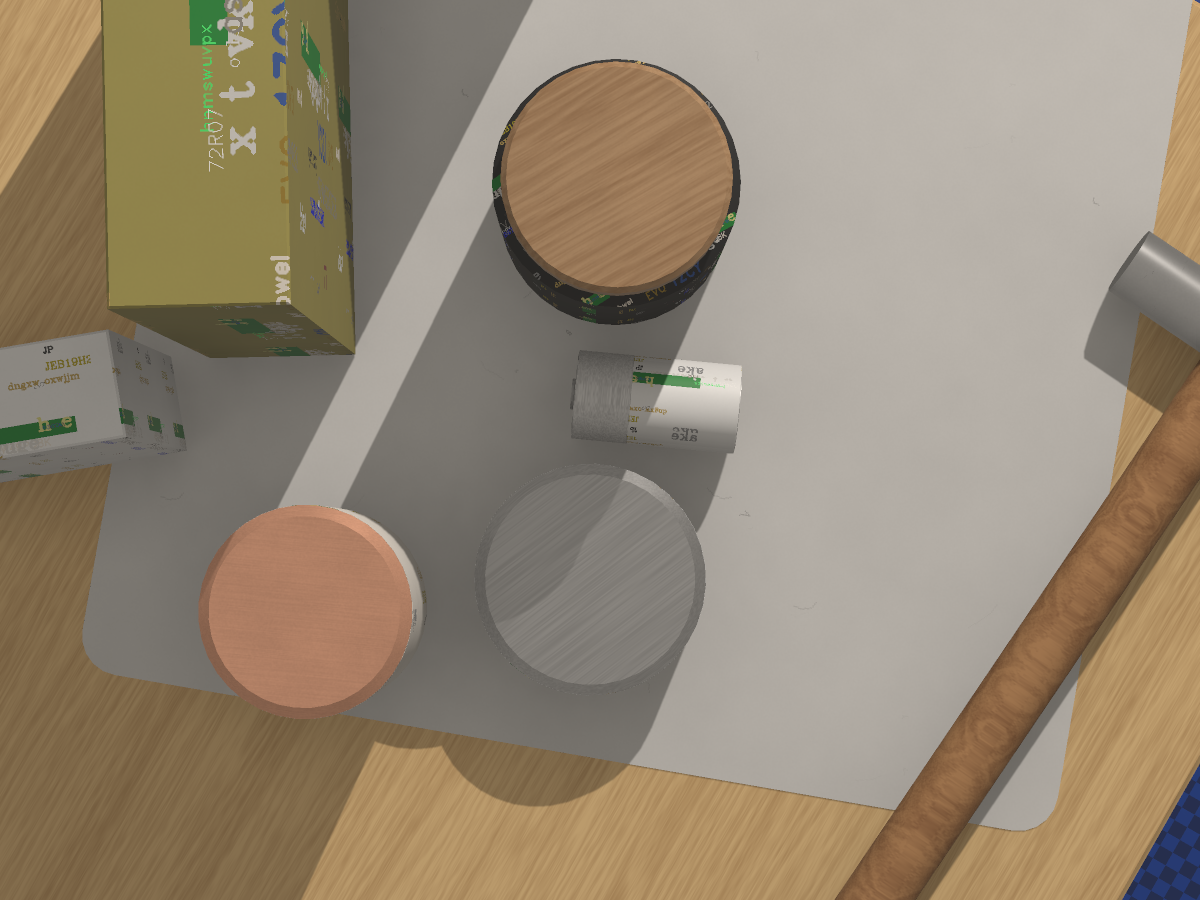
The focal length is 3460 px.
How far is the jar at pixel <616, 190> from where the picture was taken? 3.9 ft.
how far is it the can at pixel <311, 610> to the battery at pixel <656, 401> 0.5 ft.
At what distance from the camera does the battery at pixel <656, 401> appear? 4.2 ft.
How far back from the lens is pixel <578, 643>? 4.2 ft.
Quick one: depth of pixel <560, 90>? 3.9 ft.
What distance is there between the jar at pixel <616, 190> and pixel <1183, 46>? 0.8 ft.
